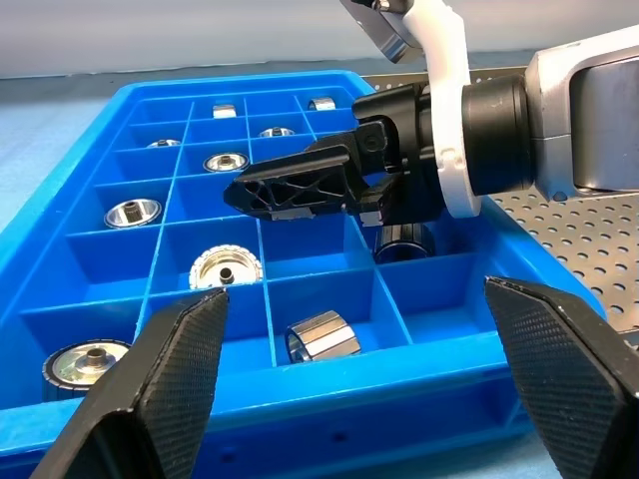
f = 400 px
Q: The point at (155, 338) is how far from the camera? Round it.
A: Close to 0.07 metres.
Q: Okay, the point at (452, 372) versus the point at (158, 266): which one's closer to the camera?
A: The point at (452, 372) is closer.
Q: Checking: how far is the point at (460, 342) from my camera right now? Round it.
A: I'd estimate 0.13 metres.
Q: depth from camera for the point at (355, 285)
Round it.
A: I'd say 0.19 metres.
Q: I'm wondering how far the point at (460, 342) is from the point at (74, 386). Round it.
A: It comes to 0.13 metres.
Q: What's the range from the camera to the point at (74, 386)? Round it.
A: It's about 0.14 metres away.
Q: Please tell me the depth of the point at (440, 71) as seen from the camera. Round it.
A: It's 0.16 metres away.
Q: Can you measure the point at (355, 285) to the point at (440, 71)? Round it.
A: Close to 0.10 metres.
